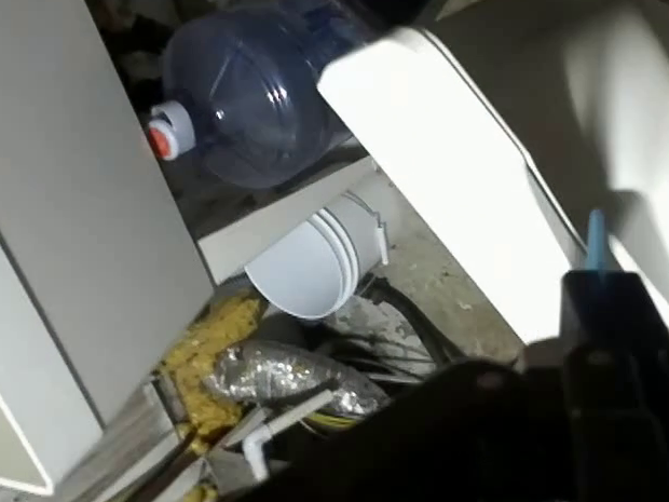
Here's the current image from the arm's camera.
Of the two, pixel (277, 167) and pixel (84, 312), which one is farther back?
Pixel (277, 167).
Please tell me the depth of pixel (179, 452) as seen from the camera.
About 1801 mm.
is pixel (231, 40) closer than 550 mm to the camera
(yes/no)
No.
Tell me whether pixel (32, 383) is closer to the camera than pixel (460, 133). (yes/no)
No.
Between pixel (179, 452) and pixel (57, 41), what's the distance?
About 1060 mm.
Has pixel (57, 41) got more than 500 mm of space between it and the camera? (yes/no)
Yes.
Estimate, in the real 3D scene, the distance from pixel (277, 167) to pixel (231, 40).
About 195 mm.
